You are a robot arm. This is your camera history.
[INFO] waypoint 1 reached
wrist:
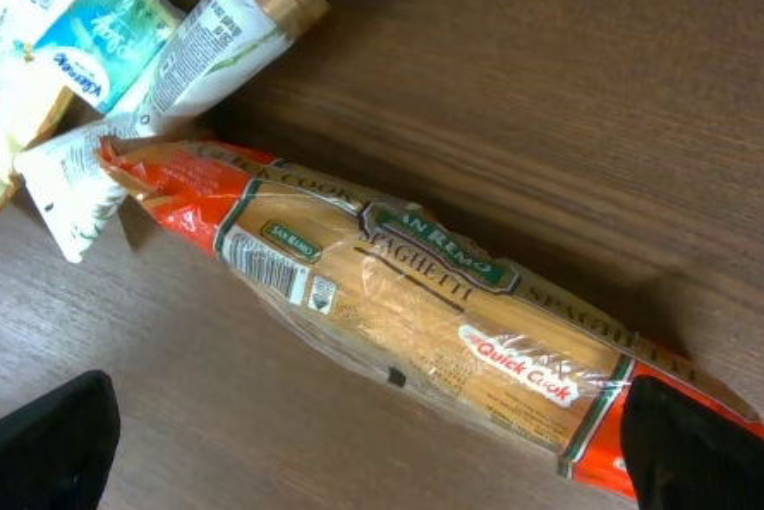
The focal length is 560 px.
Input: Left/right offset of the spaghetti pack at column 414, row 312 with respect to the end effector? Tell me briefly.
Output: Estimate: 0.7 in to the right.
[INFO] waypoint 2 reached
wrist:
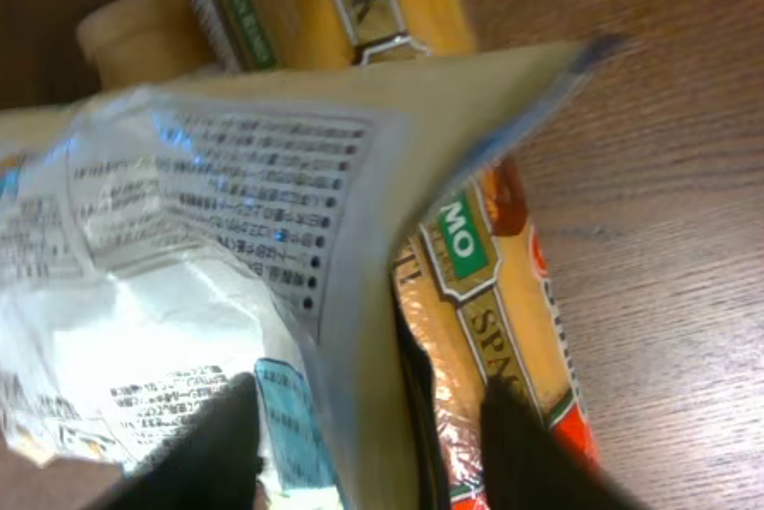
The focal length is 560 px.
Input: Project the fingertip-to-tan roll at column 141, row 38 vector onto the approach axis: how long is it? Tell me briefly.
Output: Roughly 4.6 in ahead of the tips.
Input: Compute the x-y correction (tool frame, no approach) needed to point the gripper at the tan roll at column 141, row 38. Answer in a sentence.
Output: The move is 3.0 in to the left and 1.7 in up.
